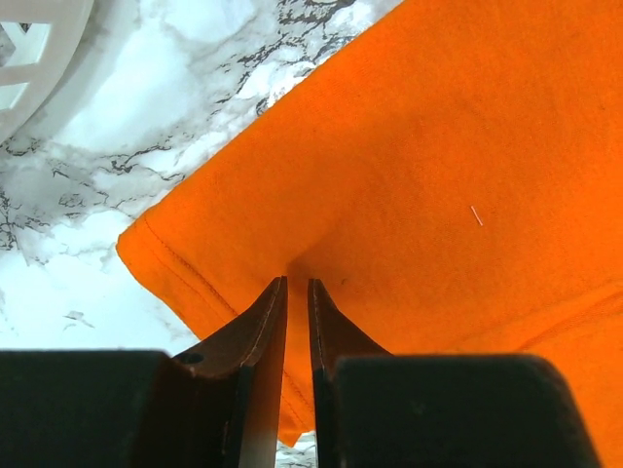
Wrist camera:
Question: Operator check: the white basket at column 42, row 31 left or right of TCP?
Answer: left

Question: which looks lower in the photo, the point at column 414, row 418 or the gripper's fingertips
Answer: the point at column 414, row 418

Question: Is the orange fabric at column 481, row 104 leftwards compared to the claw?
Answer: no

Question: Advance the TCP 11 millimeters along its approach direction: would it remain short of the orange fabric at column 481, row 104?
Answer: yes

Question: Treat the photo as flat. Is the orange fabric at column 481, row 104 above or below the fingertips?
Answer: above

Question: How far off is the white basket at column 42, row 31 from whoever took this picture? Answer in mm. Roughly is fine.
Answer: 106 millimeters

